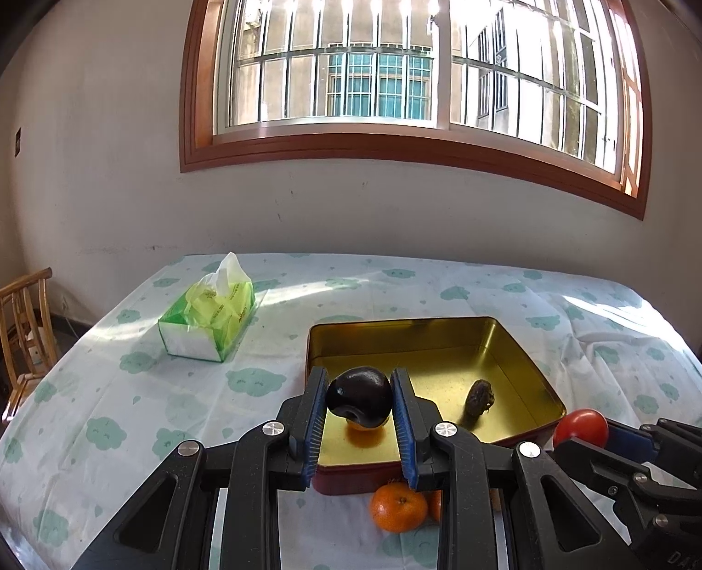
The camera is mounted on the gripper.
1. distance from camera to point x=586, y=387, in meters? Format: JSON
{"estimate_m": 0.258}
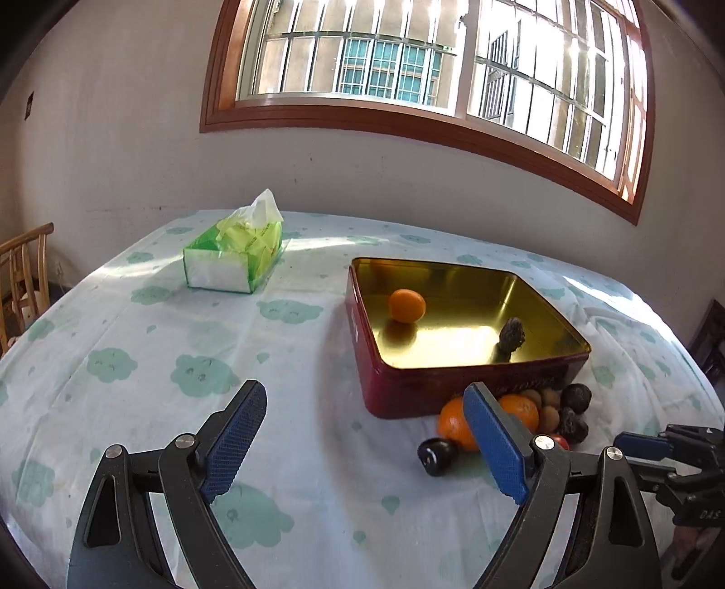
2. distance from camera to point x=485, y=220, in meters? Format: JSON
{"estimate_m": 0.720}
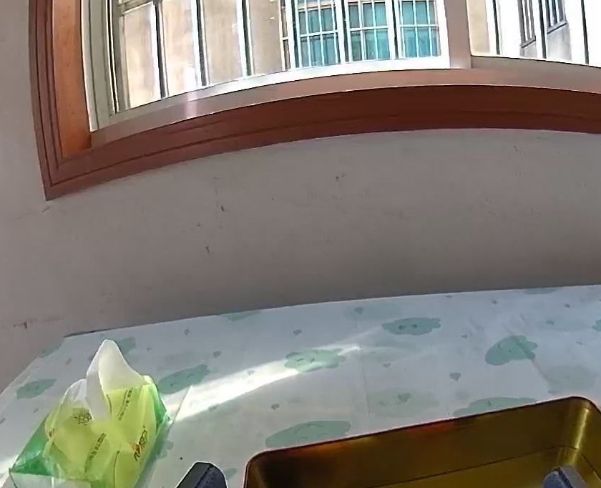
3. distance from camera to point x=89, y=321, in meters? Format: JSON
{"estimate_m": 0.822}
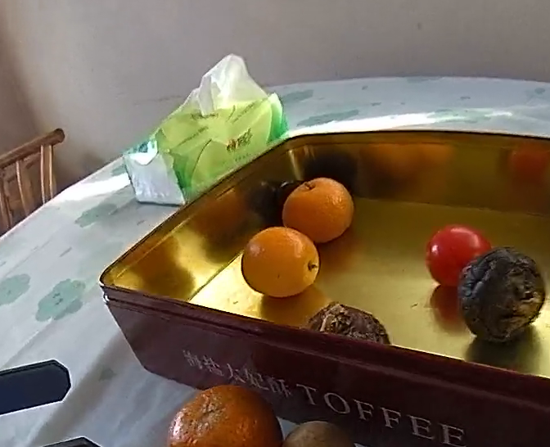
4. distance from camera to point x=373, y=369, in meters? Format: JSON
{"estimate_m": 0.136}
